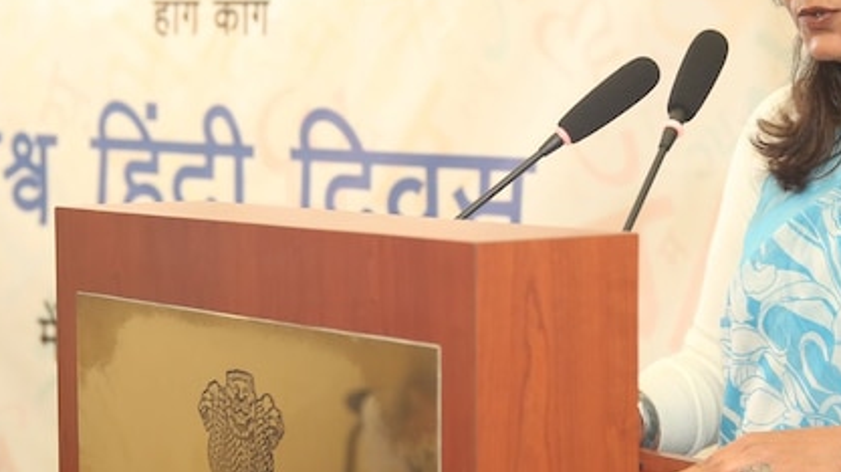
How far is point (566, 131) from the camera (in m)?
1.58
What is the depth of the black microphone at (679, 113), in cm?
164.8
